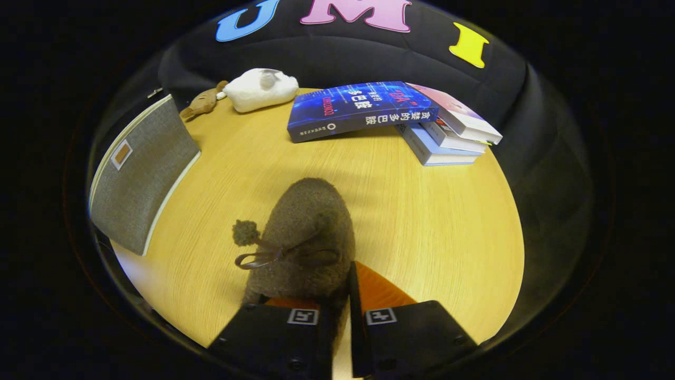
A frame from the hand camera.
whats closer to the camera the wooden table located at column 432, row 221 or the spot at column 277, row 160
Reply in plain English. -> Of the wooden table located at column 432, row 221 and the spot at column 277, row 160, the lower depth value goes to the wooden table located at column 432, row 221.
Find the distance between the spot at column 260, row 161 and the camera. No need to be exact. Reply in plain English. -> Looking through the camera, the spot at column 260, row 161 is about 26 centimeters away.
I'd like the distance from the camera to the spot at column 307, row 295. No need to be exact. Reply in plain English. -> Along the camera's viewing axis, the spot at column 307, row 295 is 9 centimeters out.
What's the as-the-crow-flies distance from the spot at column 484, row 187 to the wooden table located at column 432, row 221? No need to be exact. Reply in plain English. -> Measured in 3D, the distance from the spot at column 484, row 187 to the wooden table located at column 432, row 221 is 17 centimeters.
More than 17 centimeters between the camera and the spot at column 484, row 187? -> Yes.
